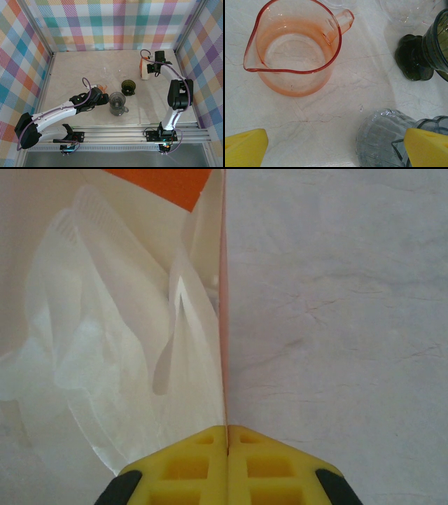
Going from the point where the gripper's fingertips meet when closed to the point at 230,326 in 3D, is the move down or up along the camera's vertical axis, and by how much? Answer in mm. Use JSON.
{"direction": "up", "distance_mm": 44}

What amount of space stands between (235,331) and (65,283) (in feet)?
0.42

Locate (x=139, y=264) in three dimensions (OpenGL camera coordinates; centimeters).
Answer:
(-6.0, 5.4, -20.3)

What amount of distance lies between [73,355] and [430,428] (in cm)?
25.5

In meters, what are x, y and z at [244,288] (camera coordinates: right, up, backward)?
(0.017, 0.036, -0.205)

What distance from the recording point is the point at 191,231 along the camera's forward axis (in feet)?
0.69

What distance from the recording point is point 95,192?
0.22 meters

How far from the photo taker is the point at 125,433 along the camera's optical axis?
18.5 centimetres

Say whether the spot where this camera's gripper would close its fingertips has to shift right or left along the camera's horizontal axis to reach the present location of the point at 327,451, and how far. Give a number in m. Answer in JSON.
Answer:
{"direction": "right", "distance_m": 0.072}

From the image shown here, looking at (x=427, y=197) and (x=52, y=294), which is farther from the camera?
(x=427, y=197)

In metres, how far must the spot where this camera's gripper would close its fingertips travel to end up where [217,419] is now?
0.09

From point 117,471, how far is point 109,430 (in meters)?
0.03

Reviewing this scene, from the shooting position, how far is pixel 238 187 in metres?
0.22

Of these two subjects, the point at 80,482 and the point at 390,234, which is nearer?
the point at 80,482

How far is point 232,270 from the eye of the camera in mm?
207

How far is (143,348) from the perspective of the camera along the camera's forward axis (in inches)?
7.53

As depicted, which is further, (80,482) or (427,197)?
(427,197)

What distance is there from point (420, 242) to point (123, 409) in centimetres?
25.7

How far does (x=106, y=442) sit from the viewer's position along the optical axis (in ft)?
0.61

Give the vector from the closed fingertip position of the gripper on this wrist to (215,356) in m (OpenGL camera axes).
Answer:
(-0.005, 0.023, -0.091)

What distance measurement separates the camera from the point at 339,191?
0.22m

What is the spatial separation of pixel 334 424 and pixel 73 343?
0.627ft

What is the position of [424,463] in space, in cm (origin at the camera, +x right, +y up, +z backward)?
(13.9, -8.6, -18.7)

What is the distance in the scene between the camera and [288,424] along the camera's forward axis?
7.46 inches

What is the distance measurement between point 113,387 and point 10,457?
0.266ft
